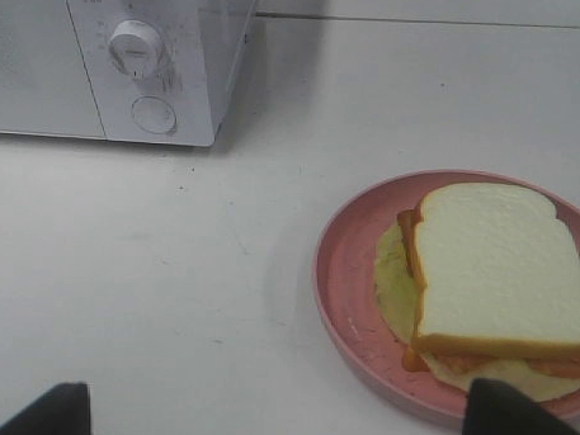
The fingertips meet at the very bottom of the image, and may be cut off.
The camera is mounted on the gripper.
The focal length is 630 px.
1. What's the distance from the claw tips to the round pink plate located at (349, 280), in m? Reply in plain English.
The fingertips are 0.328 m from the round pink plate located at (349, 280).
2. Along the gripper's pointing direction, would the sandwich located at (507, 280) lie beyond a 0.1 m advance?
Yep
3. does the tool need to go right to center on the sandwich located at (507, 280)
Yep
